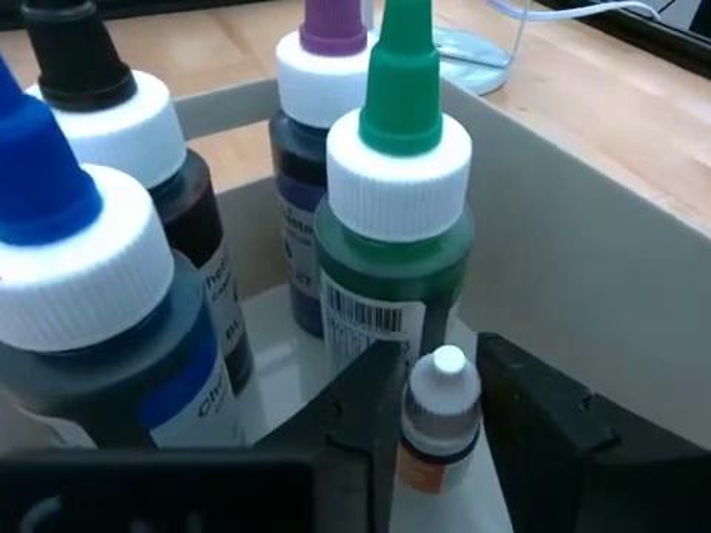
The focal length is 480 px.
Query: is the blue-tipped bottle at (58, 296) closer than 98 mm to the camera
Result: yes
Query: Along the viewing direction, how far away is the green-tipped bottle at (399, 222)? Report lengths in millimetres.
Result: roughly 88 mm
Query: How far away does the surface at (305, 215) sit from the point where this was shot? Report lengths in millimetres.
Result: roughly 136 mm
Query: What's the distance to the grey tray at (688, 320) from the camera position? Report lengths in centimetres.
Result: roughly 10.7 cm
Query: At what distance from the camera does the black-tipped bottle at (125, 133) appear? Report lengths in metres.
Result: roughly 0.093 m
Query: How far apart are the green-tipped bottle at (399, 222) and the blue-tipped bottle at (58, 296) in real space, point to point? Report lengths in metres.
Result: roughly 0.054 m
